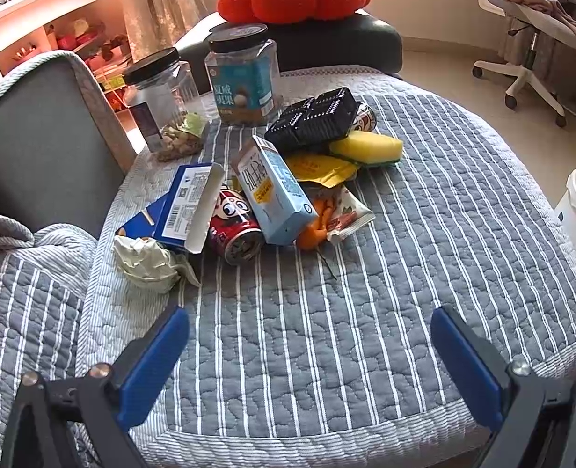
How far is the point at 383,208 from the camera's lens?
327 mm

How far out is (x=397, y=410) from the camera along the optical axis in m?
0.197

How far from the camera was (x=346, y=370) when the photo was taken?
0.226 m

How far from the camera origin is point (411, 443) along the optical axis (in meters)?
0.181

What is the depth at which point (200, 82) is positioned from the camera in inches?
22.94

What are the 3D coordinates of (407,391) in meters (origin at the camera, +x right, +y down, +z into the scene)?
(0.100, 0.137, 0.205)

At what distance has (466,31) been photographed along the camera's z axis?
1.182 meters

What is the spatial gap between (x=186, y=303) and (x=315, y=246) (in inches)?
5.87

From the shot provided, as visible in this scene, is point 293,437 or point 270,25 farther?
point 270,25

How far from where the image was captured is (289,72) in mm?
560

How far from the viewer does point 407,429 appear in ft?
0.613

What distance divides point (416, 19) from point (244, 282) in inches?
69.02

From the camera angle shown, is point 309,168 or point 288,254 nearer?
point 288,254

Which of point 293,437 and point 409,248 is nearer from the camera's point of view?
point 293,437

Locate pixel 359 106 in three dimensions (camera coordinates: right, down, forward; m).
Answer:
(0.099, -0.181, 0.371)

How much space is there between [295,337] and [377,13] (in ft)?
5.592

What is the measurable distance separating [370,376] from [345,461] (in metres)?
0.081

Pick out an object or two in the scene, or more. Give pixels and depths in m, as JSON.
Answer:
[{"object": "black plastic tray", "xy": [316, 119], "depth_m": 0.318}, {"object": "light blue milk carton", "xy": [273, 189], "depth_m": 0.280}, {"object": "crumpled pale paper wad", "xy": [145, 259], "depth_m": 0.248}, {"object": "yellow foil packet", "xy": [321, 168], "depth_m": 0.327}, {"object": "opened blue-and-white cardboard box", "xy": [187, 208], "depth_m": 0.278}, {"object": "yellow sponge", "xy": [373, 147], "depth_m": 0.309}]
